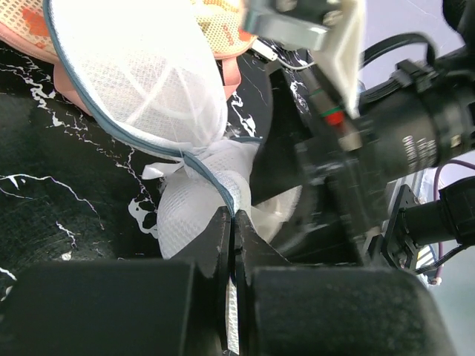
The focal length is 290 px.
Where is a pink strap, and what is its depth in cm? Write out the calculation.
Location: (231, 74)
Edge pixels: (230, 58), (233, 92)
Span in the image = √((233 - 230)² + (92 - 58)²) = 34 px
Actual span ≈ 3.9 cm
Depth = focal length × actual span / span in the image = 290 × 3.9 / 34 = 33.3 cm
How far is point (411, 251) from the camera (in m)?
0.445
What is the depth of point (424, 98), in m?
0.150
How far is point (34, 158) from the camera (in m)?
0.190
